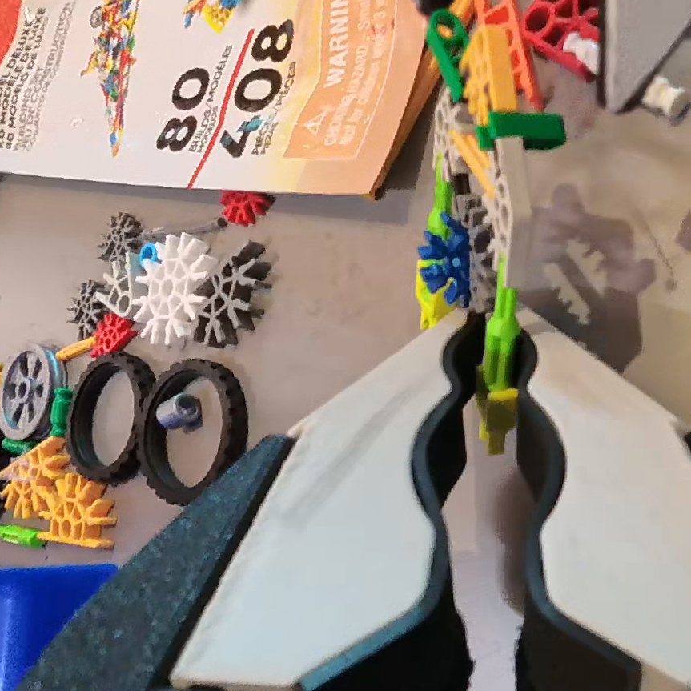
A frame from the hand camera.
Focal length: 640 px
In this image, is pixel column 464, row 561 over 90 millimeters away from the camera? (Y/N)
Y
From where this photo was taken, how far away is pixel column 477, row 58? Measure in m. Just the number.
0.105
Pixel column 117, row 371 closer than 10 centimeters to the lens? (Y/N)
N
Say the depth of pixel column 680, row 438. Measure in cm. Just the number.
8.4
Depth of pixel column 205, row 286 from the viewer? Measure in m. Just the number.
0.223
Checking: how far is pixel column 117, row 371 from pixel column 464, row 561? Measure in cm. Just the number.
15.6
